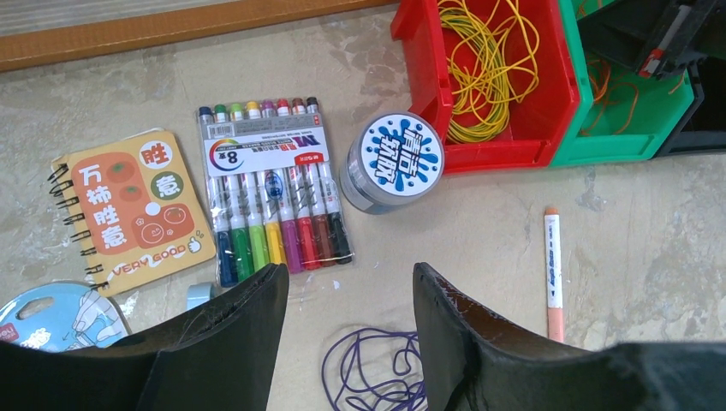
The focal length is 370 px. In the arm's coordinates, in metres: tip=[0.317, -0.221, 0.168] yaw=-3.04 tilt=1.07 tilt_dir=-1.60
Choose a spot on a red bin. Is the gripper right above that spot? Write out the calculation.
Red bin: at (522, 149)
Going straight down, the gripper lands at: (312, 281)
Gap right in the image ~ 0.168 m
Gap up in the image ~ 0.109 m
Image right, in the arm's axes = (cos(yaw), sin(yaw)) = (cos(-3.04), sin(-3.04)) = (-0.995, -0.101)
Image up, in the arm's axes = (-sin(yaw), cos(yaw)) = (0.101, -0.995)
Move = gap right * image right + gap up * image up = 0.168 * (-0.995, -0.101) + 0.109 * (0.101, -0.995) = (-0.156, -0.125) m
Target = tip + move = (0.317, -0.221) + (-0.156, -0.125) = (0.161, -0.346) m
Length of the move = sqrt((-0.156)**2 + (-0.125)**2) = 0.200 m
Lined up (within 0.02 m)? 0.200 >= 0.02, so no
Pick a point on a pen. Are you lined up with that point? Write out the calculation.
Pen: at (339, 237)
Going straight down, the gripper lands at: (312, 281)
Gap right in the image ~ 0.017 m
Gap up in the image ~ 0.033 m
Image right, in the arm's axes = (cos(yaw), sin(yaw)) = (cos(-3.04), sin(-3.04)) = (-0.995, -0.101)
Image up, in the arm's axes = (-sin(yaw), cos(yaw)) = (0.101, -0.995)
Move = gap right * image right + gap up * image up = 0.017 * (-0.995, -0.101) + 0.033 * (0.101, -0.995) = (-0.014, -0.035) m
Target = tip + move = (0.317, -0.221) + (-0.014, -0.035) = (0.303, -0.256) m
Length of the move = sqrt((-0.014)**2 + (-0.035)**2) = 0.038 m
Lined up (within 0.02 m)? 0.038 >= 0.02, so no
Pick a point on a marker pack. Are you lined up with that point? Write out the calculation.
Marker pack: at (276, 211)
Going straight down, the gripper lands at: (312, 281)
Gap right in the image ~ -0.032 m
Gap up in the image ~ 0.052 m
Image right, in the arm's axes = (cos(yaw), sin(yaw)) = (cos(-3.04), sin(-3.04)) = (-0.995, -0.101)
Image up, in the arm's axes = (-sin(yaw), cos(yaw)) = (0.101, -0.995)
Move = gap right * image right + gap up * image up = -0.032 * (-0.995, -0.101) + 0.052 * (0.101, -0.995) = (0.037, -0.049) m
Target = tip + move = (0.317, -0.221) + (0.037, -0.049) = (0.354, -0.270) m
Length of the move = sqrt(0.037**2 + (-0.049)**2) = 0.061 m
Lined up (within 0.02 m)? 0.061 >= 0.02, so no
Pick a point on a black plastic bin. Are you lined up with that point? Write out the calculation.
Black plastic bin: at (697, 137)
Going straight down, the gripper lands at: (312, 281)
Gap right in the image ~ 0.371 m
Gap up in the image ~ 0.141 m
Image right, in the arm's axes = (cos(yaw), sin(yaw)) = (cos(-3.04), sin(-3.04)) = (-0.995, -0.101)
Image up, in the arm's axes = (-sin(yaw), cos(yaw)) = (0.101, -0.995)
Move = gap right * image right + gap up * image up = 0.371 * (-0.995, -0.101) + 0.141 * (0.101, -0.995) = (-0.355, -0.178) m
Target = tip + move = (0.317, -0.221) + (-0.355, -0.178) = (-0.038, -0.399) m
Length of the move = sqrt((-0.355)**2 + (-0.178)**2) = 0.397 m
Lined up (within 0.02 m)? 0.397 >= 0.02, so no
